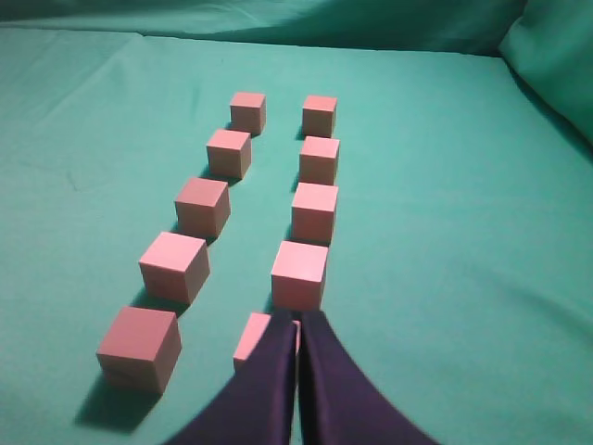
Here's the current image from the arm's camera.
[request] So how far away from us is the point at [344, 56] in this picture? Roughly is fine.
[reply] 635 millimeters.
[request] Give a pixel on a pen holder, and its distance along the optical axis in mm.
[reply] I can't see the pen holder here.
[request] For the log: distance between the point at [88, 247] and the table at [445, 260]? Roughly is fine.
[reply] Roughly 247 millimeters.
